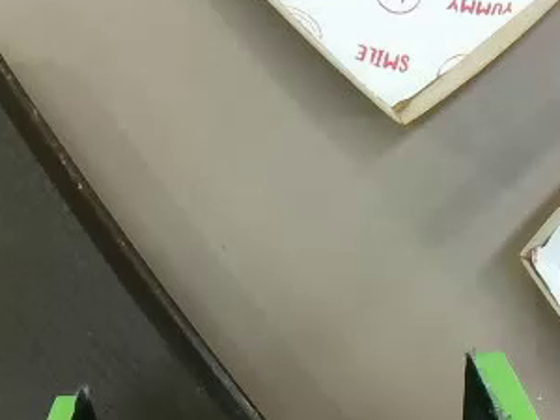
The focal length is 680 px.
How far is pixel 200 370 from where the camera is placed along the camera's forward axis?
9.52 inches

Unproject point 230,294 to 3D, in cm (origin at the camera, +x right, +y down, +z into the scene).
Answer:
(-1.8, 3.1, 24.9)

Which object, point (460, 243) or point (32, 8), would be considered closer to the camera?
point (460, 243)

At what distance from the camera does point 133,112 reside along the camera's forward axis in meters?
0.261

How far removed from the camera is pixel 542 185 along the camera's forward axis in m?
0.240

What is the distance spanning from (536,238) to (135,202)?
150 millimetres

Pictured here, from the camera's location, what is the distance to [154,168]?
0.257 meters

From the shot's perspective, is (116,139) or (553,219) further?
(116,139)

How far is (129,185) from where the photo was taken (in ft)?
0.845

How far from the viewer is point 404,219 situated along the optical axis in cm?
24.5

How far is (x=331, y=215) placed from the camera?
0.813ft

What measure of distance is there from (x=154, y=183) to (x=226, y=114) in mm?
39

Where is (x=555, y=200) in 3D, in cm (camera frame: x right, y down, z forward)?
(10.3, -0.3, 23.9)

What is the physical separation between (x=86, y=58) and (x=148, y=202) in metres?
0.066

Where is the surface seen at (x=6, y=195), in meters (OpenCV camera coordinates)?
(-0.111, -0.005, 0.260)

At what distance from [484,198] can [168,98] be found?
12.7 centimetres

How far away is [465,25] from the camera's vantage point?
247 mm

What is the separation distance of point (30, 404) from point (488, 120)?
0.687 ft

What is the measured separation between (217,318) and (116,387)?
0.047 m

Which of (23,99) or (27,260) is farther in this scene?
(27,260)

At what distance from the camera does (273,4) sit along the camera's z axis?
25.8cm
